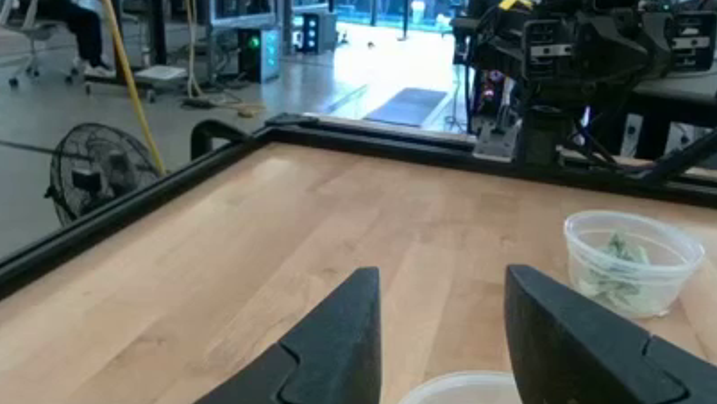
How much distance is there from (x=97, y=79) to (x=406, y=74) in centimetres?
250.3

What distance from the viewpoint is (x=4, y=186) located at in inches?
112.03

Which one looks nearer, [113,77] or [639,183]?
[639,183]

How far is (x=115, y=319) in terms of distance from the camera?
0.411 meters

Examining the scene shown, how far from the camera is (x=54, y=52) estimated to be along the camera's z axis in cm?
528.5

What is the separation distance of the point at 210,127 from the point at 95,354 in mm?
433

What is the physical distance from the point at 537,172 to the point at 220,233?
0.406 metres

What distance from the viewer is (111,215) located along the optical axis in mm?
537

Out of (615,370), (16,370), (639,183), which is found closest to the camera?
(615,370)

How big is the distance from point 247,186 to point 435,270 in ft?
0.854

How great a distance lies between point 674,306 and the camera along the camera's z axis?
0.458 metres

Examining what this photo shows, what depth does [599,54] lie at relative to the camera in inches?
20.30

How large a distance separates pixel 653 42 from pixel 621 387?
0.505 meters

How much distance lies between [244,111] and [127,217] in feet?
11.073

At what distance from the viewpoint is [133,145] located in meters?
1.785

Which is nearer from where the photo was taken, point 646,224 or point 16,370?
point 16,370

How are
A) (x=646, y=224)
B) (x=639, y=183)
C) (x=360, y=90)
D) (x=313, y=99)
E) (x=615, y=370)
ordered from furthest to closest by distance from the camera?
(x=360, y=90) > (x=313, y=99) > (x=639, y=183) > (x=646, y=224) > (x=615, y=370)

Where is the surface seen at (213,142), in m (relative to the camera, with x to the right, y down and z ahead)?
(-0.189, -0.079, 0.768)

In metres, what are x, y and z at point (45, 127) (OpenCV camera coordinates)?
(-1.889, -0.452, 3.563)

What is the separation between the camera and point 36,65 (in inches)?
191.07

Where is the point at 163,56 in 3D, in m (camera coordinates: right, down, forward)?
(-1.515, -1.140, 4.546)

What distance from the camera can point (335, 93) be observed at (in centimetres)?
420.0
